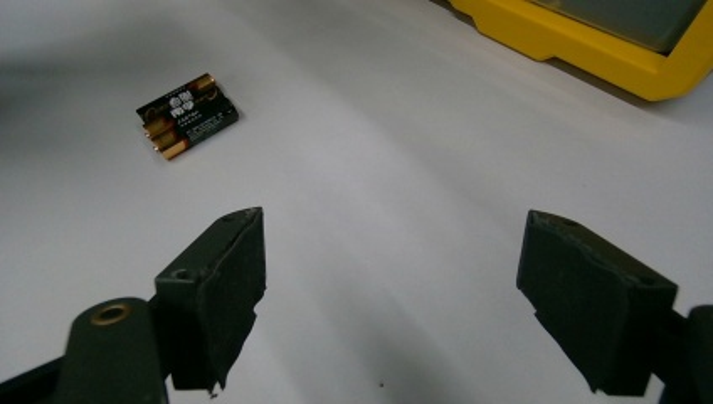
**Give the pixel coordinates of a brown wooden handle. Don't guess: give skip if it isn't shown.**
skip

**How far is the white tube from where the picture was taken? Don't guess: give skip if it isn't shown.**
skip

